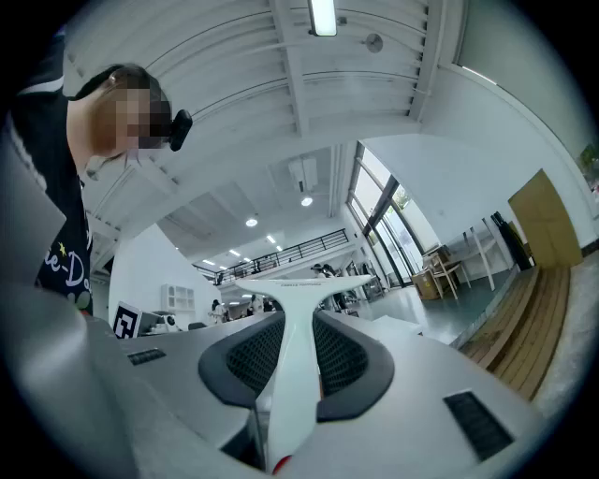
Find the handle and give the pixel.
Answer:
(291,370)

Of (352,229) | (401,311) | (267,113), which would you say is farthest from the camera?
(352,229)

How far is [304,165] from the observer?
4.790m

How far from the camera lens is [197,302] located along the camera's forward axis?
3.363m

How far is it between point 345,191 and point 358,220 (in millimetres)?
1408

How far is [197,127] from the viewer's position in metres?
1.049

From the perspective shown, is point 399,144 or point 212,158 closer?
point 212,158

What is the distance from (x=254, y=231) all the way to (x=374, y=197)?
5.841m

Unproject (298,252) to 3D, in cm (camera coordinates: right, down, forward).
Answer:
(-11.9, 74.8, 687.6)

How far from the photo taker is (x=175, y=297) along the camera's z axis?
2.639 meters

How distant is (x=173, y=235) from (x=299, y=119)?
8165mm

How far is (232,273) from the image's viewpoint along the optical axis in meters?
6.889

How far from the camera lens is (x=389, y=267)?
4508 mm

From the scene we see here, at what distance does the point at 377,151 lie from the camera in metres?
2.767

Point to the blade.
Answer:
[305,283]

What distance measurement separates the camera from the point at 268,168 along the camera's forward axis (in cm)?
485.1

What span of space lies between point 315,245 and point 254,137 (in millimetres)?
6046

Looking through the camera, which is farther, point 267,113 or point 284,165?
point 284,165

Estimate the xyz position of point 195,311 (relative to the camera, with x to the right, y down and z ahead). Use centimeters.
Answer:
(-295.2, 208.1, 312.7)
